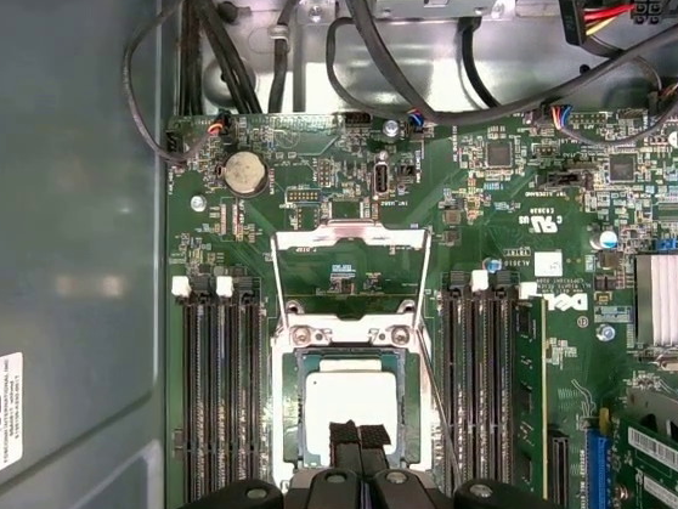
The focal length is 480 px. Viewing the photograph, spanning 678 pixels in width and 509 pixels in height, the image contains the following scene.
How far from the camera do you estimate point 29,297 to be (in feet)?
0.448

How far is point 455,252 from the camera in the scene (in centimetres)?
23.2

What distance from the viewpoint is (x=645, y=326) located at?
222 mm

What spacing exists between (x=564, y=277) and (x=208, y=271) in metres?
0.171

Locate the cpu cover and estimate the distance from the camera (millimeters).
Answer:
(351, 238), 231 millimeters

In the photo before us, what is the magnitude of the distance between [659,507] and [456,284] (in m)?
0.111

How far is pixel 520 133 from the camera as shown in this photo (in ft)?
0.765

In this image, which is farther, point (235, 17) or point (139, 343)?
point (235, 17)

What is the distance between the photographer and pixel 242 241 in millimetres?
234

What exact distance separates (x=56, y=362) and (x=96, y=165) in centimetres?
7.3

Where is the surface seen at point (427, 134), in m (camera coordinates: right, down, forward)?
(0.043, -0.058, 0.234)

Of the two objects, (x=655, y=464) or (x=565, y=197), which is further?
(x=565, y=197)

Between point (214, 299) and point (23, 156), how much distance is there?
108 millimetres

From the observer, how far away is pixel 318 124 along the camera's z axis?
235mm

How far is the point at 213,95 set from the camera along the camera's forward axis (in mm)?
253

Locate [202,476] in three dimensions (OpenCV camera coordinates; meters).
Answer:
(-0.066, 0.107, 0.228)

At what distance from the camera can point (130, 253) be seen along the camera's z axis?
203mm
